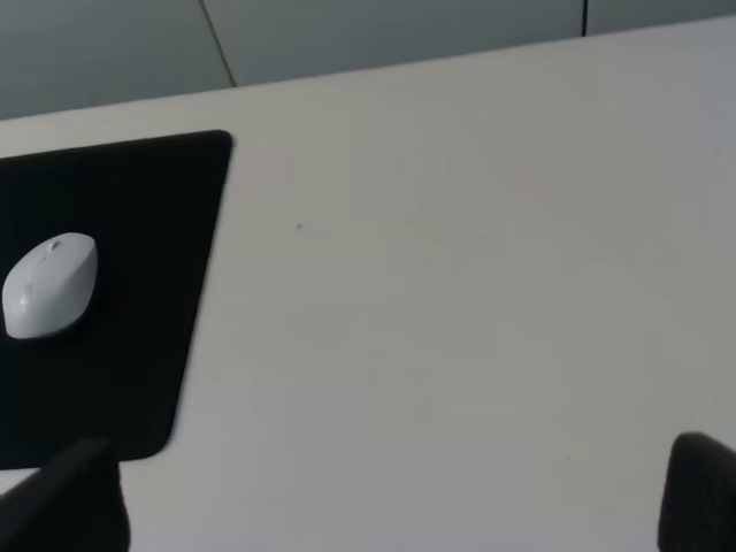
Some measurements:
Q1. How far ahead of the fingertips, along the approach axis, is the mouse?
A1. 14.2 in

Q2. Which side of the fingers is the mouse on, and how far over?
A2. Left: 9.0 in

